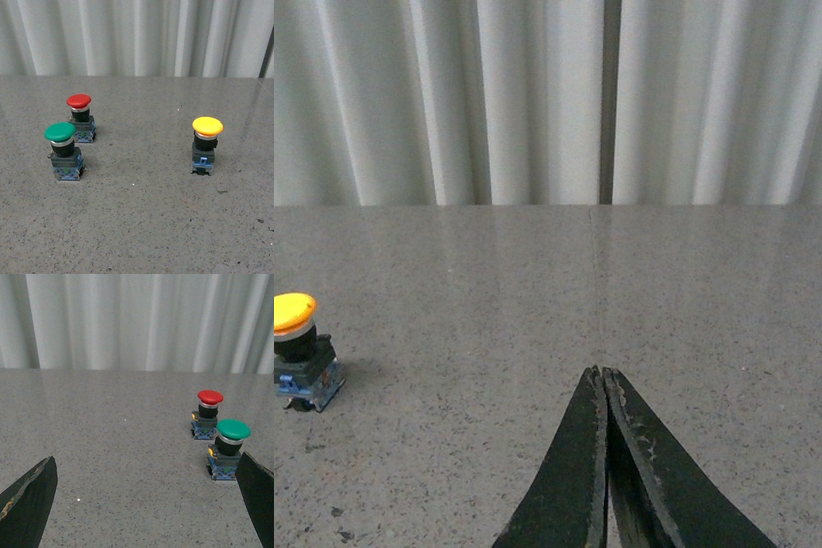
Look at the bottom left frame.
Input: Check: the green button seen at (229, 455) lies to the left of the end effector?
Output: No.
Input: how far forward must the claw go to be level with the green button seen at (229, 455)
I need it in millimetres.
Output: 137 mm.
